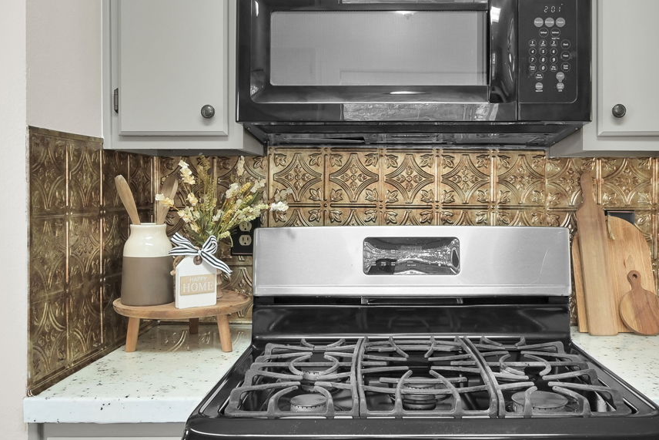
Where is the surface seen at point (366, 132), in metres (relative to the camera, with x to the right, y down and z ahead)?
(0.09, -0.23, 1.94)

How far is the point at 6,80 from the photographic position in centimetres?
141

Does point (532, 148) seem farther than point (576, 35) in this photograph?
Yes

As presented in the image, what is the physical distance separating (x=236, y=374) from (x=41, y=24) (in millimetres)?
823

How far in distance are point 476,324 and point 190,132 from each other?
88cm

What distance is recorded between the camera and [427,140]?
2098 mm

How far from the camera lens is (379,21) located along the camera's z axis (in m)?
1.77

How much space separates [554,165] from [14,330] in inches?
57.8

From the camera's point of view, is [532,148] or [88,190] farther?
[532,148]

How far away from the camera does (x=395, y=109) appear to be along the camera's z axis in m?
1.76

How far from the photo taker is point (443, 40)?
1.77 m

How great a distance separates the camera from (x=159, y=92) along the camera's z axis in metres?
1.79

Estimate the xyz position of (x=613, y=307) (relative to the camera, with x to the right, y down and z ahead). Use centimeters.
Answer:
(76, 23, 205)

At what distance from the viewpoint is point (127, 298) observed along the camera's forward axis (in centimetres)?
180

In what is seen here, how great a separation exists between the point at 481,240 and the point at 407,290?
0.23 metres

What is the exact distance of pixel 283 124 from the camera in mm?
1815

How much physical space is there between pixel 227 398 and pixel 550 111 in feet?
3.19

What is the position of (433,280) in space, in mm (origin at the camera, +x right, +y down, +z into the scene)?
(268, 153, 1972)

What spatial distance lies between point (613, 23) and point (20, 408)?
1.52m

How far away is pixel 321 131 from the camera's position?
1931 mm
